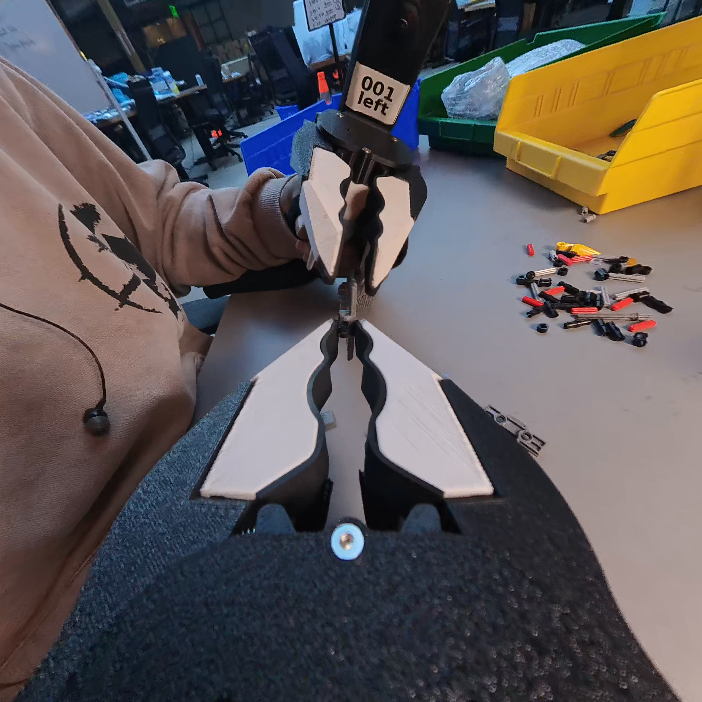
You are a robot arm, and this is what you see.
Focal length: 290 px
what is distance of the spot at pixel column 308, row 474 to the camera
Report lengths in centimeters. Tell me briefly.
About 6.8 centimetres from the camera.
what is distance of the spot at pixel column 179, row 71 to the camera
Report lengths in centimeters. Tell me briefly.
About 382.0 centimetres from the camera.
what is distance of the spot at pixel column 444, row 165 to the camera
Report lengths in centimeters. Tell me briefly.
About 50.2 centimetres from the camera.
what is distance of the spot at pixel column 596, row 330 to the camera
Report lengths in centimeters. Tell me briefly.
About 21.8 centimetres from the camera.
